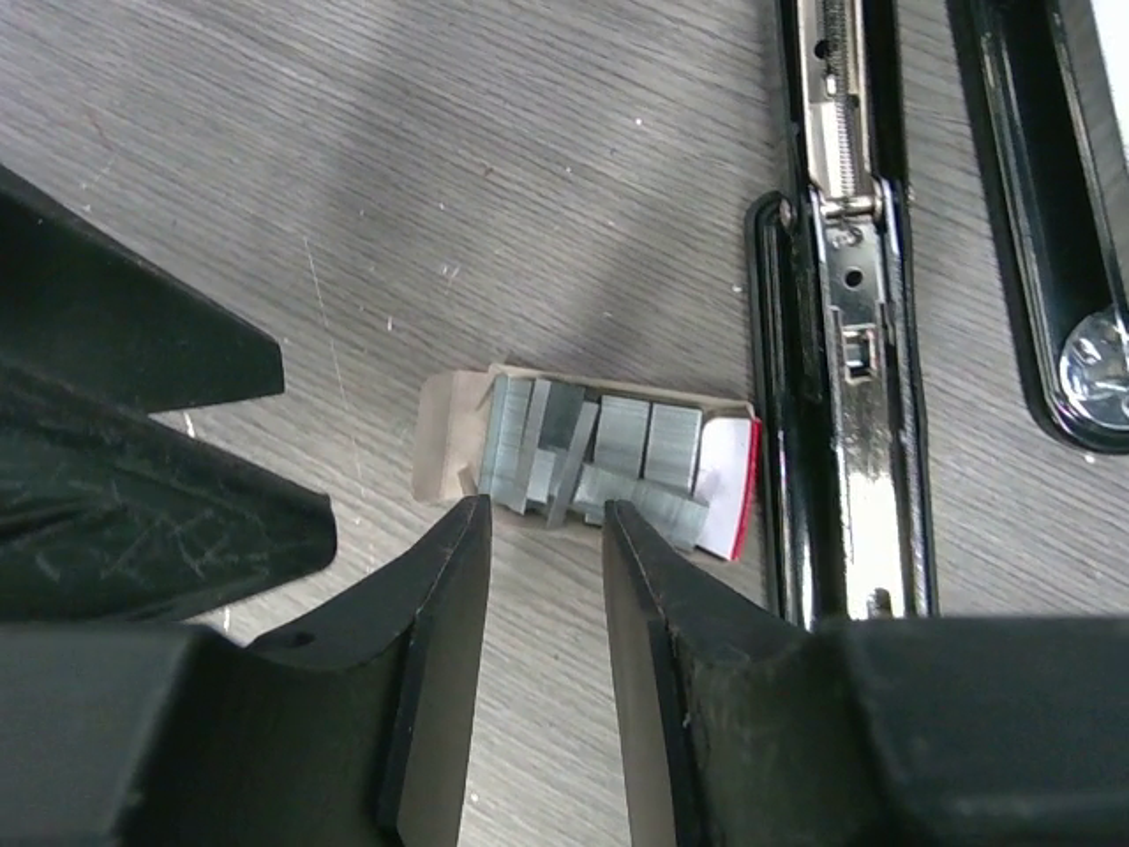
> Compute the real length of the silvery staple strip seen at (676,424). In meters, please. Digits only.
0.020
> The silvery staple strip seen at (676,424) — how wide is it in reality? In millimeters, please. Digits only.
12
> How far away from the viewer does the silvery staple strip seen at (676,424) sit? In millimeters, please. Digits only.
176
